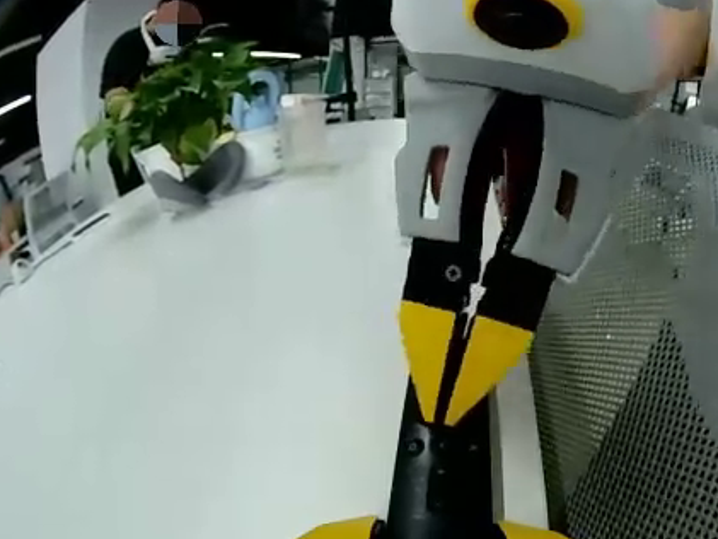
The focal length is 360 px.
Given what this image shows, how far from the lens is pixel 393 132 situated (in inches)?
40.03

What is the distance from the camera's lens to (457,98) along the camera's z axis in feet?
0.363

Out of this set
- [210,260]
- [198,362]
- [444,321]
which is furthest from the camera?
[210,260]

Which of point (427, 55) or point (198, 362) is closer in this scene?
point (427, 55)

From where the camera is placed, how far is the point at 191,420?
6.73 inches

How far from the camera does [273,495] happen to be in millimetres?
128

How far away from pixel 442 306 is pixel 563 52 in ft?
0.293

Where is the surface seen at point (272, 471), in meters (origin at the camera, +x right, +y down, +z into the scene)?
(-0.043, 0.085, 0.139)

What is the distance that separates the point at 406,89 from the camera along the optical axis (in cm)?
11.7

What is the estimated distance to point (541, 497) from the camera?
0.103 meters

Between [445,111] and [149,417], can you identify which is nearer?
[445,111]

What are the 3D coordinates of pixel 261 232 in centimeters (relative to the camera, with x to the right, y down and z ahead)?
(-10.8, -4.3, 39.0)

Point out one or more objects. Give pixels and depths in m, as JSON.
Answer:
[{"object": "broad white worktop", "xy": [169, 398], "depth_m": 0.188}]

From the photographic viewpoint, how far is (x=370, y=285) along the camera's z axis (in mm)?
262

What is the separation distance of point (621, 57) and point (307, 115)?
55.8cm

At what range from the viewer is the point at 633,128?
3.46 inches

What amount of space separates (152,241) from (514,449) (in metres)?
0.512

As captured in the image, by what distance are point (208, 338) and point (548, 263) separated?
216 millimetres
